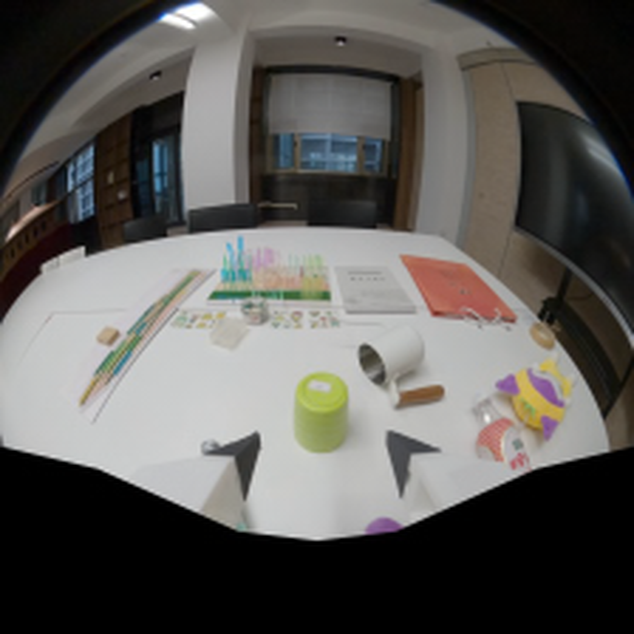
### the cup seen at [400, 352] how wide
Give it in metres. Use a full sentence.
From the image, the width of the cup seen at [400, 352] is estimated at 0.069 m.

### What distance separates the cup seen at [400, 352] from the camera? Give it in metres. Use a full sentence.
In this image, the depth of the cup seen at [400, 352] is roughly 0.347 m.

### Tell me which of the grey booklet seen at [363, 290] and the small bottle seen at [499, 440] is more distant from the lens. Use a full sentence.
Of the pair the grey booklet seen at [363, 290] and the small bottle seen at [499, 440], the one farther out is the grey booklet.

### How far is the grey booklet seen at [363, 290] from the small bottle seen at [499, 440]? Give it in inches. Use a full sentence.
A string stretched from the grey booklet seen at [363, 290] to the small bottle seen at [499, 440] would measure 18.4 in.

